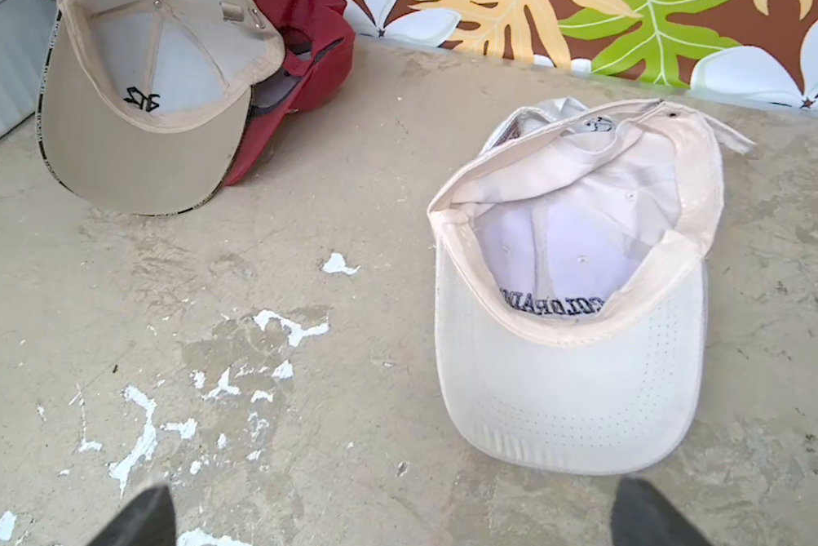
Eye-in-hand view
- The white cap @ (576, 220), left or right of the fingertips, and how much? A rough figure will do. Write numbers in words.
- right fifteen centimetres
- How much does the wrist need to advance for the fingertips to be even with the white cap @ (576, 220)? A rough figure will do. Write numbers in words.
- thirty-four centimetres
